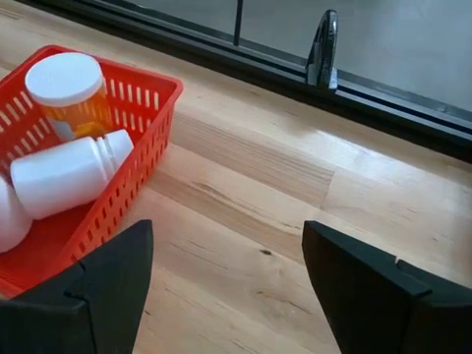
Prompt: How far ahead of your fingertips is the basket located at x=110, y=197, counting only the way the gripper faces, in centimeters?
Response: 5.7 cm

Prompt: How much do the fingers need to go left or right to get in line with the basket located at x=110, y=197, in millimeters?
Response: left 59 mm

